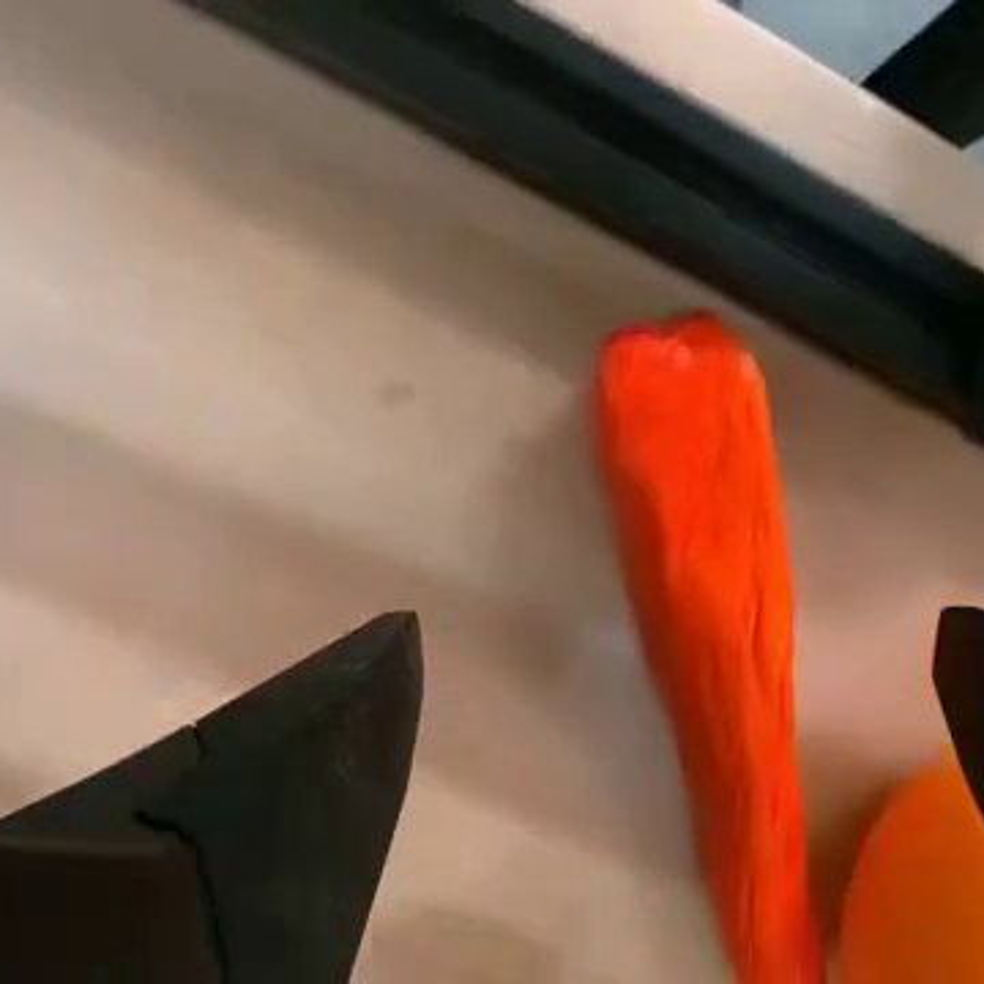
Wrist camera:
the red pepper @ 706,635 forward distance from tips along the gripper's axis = 0.028 m
